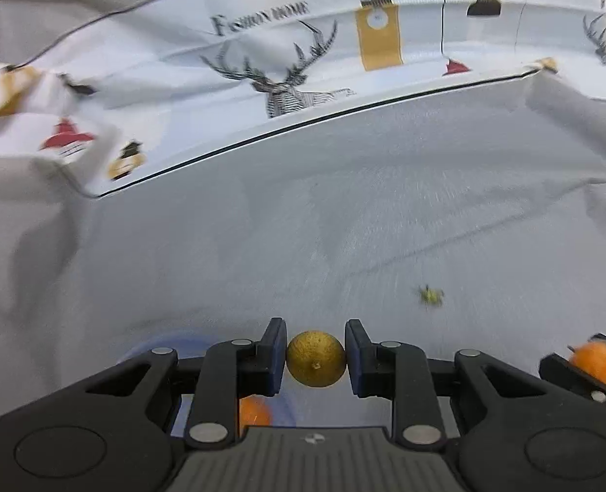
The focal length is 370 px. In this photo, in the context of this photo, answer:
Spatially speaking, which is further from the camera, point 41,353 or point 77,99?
point 77,99

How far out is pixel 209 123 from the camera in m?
0.462

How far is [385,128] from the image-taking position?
0.403 meters

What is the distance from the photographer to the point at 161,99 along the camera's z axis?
0.463 m

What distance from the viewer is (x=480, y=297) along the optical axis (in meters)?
0.302

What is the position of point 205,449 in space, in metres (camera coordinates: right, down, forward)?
(-0.018, 0.037, 0.057)

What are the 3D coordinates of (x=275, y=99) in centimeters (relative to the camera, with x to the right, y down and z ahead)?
(-3.8, -19.6, 46.1)

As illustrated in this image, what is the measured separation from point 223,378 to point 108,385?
3.0 centimetres

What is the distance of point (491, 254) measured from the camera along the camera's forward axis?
0.320 m

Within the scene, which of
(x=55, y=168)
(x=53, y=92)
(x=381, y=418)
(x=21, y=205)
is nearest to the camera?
(x=381, y=418)

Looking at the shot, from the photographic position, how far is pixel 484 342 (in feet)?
0.922

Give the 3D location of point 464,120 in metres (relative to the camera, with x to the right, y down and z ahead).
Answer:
(0.195, -0.153, 0.394)

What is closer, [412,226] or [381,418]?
[381,418]

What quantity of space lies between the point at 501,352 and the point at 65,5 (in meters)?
0.648

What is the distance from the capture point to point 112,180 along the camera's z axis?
1.445 ft

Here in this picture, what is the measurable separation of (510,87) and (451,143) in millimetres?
142

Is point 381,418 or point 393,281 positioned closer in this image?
point 381,418

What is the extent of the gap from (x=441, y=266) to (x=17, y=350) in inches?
16.28

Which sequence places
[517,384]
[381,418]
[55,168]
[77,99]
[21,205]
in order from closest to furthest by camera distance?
1. [517,384]
2. [381,418]
3. [21,205]
4. [55,168]
5. [77,99]

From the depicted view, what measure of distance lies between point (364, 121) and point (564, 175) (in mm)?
255

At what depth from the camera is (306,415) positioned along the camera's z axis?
27.6 centimetres

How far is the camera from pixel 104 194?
43.1 centimetres

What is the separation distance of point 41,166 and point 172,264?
18.4 centimetres
